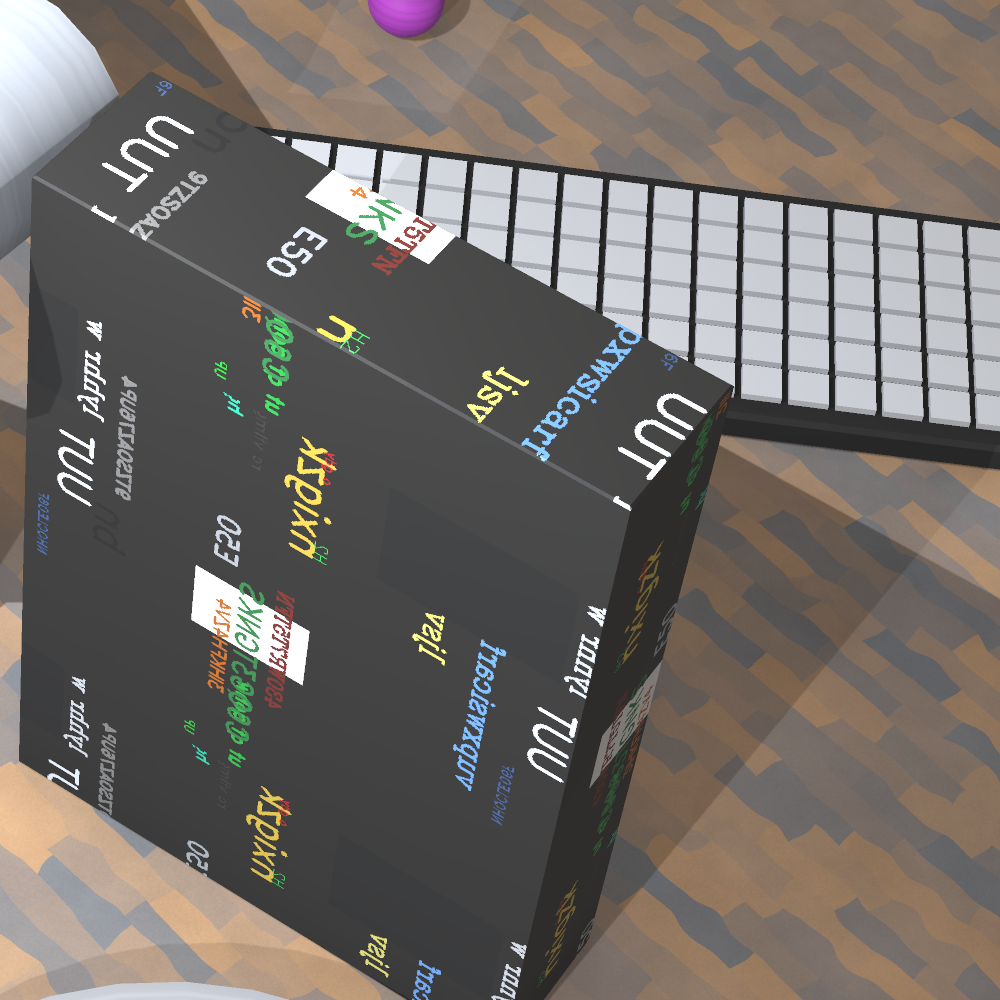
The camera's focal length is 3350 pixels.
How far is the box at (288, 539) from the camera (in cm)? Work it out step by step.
True size ≈ 22.1 cm
Opposite edges: (27, 399), (642, 731)
Size in pixels = √((642 - 27)² + (731 - 399)²) = 699 px
Distance from the camera = focal length × true size / size in pixels = 3350 × 22.1 / 699 = 105.9 cm
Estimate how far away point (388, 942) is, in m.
1.13
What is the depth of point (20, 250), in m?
1.35
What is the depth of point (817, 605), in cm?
128.2
